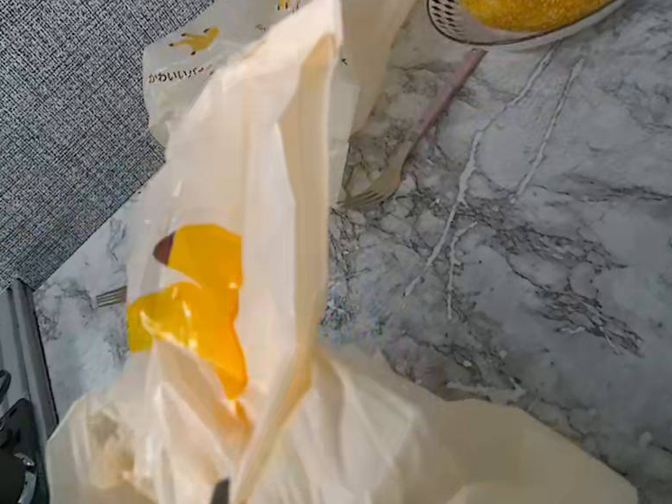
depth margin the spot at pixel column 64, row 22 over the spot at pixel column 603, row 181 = 8.5 inches
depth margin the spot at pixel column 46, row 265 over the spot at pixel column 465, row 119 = 9.7 inches
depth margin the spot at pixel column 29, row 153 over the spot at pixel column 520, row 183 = 9.0 inches
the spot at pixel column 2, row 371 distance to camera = 25.5 inches
